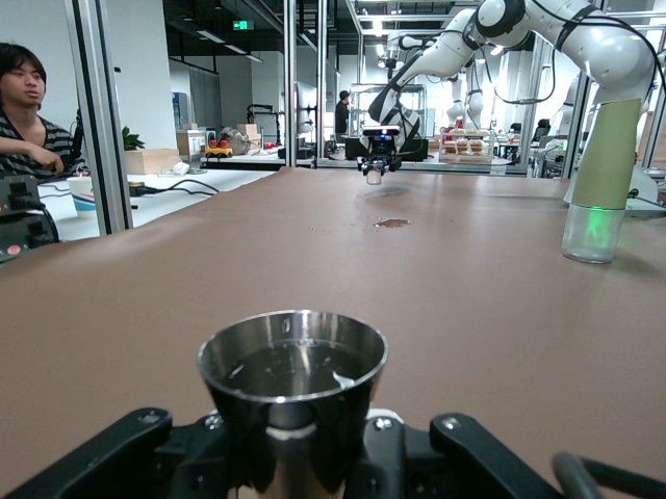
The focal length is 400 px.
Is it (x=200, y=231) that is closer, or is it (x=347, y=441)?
(x=347, y=441)

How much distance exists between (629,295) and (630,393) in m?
0.233

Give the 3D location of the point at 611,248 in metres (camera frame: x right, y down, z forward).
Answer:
(0.412, -0.007, 0.598)

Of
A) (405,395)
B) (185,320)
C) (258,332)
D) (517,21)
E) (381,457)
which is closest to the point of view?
(381,457)

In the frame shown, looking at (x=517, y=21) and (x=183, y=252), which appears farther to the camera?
(x=517, y=21)

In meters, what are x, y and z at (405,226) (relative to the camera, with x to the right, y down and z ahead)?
(0.140, -0.057, 0.821)

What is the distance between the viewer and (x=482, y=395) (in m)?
0.300

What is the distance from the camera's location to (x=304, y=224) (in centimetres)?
81.6

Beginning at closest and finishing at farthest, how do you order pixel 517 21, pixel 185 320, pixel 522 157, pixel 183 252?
pixel 185 320, pixel 183 252, pixel 517 21, pixel 522 157

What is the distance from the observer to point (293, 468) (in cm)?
12.7

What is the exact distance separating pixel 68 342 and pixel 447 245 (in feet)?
1.791

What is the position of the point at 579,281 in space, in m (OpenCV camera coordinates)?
(0.323, 0.036, 0.532)

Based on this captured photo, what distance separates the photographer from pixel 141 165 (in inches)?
64.28

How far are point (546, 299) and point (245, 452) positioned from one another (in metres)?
0.438

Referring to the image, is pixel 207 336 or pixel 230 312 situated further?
pixel 230 312

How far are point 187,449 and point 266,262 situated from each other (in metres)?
0.458

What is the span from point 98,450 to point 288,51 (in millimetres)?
1770

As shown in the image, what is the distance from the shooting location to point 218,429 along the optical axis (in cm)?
14.0

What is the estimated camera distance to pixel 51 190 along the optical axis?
1210 mm

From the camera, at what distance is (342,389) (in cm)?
12.4

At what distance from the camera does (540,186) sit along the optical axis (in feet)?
4.634

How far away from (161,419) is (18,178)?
0.632 metres

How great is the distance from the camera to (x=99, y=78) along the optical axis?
568mm
